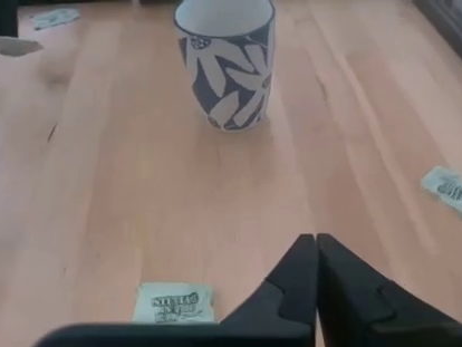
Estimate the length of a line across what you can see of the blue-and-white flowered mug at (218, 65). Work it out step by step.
True size ≈ 7.4 cm
Edge pixels: (185, 65), (271, 65)
Apparent size = 271 - 185 = 86 px
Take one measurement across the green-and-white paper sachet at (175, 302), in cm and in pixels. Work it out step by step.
True size ≈ 5.4 cm
Edge pixels: (136, 302), (211, 302)
Apparent size = 211 - 136 = 75 px
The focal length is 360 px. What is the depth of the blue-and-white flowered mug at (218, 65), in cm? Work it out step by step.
Distance from the camera = focal length * true size / apparent size = 360 * 7.4 / 86 = 31.0 cm
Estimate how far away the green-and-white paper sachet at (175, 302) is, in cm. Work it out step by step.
Distance from the camera = focal length * true size / apparent size = 360 * 5.4 / 75 = 25.9 cm
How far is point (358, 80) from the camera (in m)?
0.43
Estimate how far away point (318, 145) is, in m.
0.36
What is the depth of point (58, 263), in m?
0.27
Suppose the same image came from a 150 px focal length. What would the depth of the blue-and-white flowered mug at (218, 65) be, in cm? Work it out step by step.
Distance from the camera = focal length * true size / apparent size = 150 * 7.4 / 86 = 12.9 cm
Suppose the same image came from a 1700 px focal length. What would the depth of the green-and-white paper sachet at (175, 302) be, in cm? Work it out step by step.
Distance from the camera = focal length * true size / apparent size = 1700 * 5.4 / 75 = 122.4 cm
